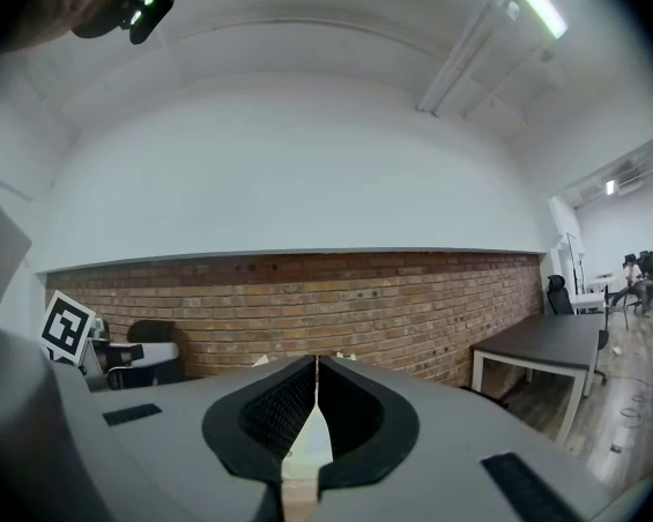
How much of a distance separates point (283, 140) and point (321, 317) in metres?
1.018

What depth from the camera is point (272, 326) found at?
0.812 metres

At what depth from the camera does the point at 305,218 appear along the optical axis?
81.2 centimetres

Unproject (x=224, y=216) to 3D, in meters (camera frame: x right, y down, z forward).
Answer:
(-0.478, -0.215, 0.749)

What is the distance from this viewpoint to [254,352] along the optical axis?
2.515 ft

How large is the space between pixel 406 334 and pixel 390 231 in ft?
1.939

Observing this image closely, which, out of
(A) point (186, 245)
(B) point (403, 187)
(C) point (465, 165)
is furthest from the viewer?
(C) point (465, 165)

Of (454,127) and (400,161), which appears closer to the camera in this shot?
(400,161)

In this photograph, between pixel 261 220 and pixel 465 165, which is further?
pixel 465 165

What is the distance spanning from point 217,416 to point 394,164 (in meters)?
1.252

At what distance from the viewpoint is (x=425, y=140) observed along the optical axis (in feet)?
3.714

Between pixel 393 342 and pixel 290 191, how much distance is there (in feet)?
3.210

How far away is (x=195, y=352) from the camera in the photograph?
708mm

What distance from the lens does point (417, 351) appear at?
2.965ft

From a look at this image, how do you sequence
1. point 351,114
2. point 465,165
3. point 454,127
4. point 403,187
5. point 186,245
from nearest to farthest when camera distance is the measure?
point 186,245, point 403,187, point 351,114, point 465,165, point 454,127

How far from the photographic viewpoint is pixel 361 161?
3.130ft

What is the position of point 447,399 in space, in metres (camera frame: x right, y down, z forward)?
(0.050, 0.055, 0.051)

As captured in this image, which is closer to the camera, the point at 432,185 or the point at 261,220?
the point at 261,220

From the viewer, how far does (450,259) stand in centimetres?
108.4

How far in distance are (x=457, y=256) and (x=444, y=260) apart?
5.58 inches

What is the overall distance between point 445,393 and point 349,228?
816 millimetres

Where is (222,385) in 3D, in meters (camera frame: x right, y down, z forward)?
(-0.046, 0.055, 0.060)

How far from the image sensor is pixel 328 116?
3.316 feet
